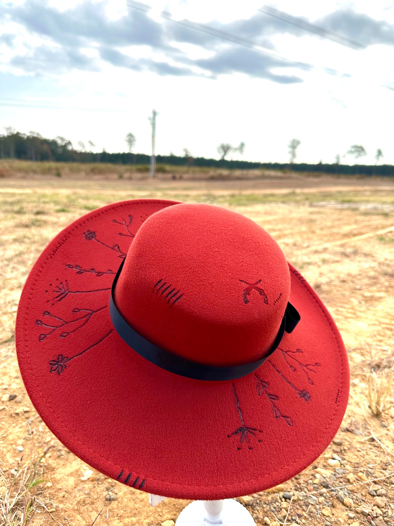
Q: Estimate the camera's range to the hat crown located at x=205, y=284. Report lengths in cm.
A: 46.6 cm.
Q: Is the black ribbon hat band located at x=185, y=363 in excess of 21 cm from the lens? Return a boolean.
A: True
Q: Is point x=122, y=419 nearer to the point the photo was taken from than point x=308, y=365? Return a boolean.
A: True
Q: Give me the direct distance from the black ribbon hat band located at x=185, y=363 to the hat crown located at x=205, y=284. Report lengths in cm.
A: 8.8 cm.
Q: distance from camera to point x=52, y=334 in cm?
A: 53.4 cm.
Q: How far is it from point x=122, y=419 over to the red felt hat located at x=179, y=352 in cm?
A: 8.9 cm.
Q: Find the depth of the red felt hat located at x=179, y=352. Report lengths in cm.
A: 48.8 cm.
